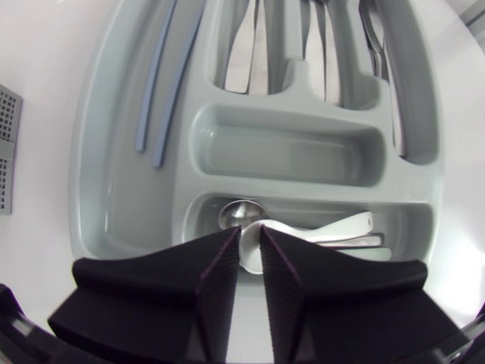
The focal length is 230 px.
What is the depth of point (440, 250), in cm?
17.9
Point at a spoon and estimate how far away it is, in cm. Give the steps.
Location: (243, 215)
Opposite edges: (218, 222), (260, 205)
Size in pixels = sqrt((260 - 218)^2 + (222 - 205)^2) = 45 px
True size: about 2.8 cm
Depth = focal length * true size / size in pixels = 230 * 2.8 / 45 = 14.3 cm
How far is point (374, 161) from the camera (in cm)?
14.5
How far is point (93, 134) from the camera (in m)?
0.134
